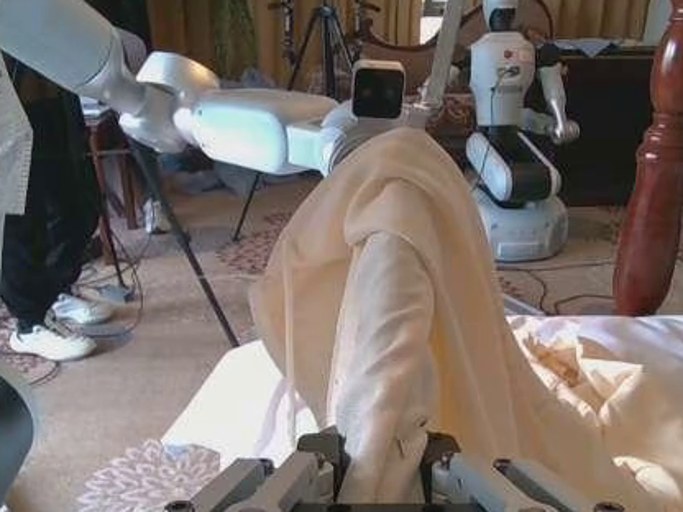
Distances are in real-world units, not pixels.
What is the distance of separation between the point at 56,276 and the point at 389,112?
1691mm

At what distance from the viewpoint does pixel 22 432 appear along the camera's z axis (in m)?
0.54

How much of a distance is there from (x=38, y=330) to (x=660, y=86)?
1858mm

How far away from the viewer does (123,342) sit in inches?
84.81

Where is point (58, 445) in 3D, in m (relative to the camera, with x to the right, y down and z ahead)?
(-0.735, 0.492, 1.626)

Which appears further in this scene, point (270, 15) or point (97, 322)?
point (270, 15)

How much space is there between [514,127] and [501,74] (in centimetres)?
26.3

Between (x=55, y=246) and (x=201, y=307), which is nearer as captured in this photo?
(x=55, y=246)

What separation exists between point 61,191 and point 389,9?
3.81 meters

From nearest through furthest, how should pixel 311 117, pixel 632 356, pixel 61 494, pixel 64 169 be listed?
pixel 311 117
pixel 632 356
pixel 61 494
pixel 64 169

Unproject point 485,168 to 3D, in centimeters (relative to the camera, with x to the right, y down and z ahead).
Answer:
(62.7, -38.1, 284.3)

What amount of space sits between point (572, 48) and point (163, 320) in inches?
95.60

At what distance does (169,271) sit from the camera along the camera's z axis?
2.72 metres

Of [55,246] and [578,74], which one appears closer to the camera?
[55,246]

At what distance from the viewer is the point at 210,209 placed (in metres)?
3.48

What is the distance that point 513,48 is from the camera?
278.9 cm

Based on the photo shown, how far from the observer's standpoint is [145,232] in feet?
10.51

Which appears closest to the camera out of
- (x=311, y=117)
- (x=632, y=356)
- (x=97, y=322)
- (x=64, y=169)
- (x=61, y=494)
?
(x=311, y=117)

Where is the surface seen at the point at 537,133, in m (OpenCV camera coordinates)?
(0.945, -0.586, 3.141)

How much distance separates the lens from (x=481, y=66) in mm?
2858

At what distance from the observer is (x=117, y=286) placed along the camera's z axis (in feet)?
8.30

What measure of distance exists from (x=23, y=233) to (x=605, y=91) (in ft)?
9.05

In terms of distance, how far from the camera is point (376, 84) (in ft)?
1.74
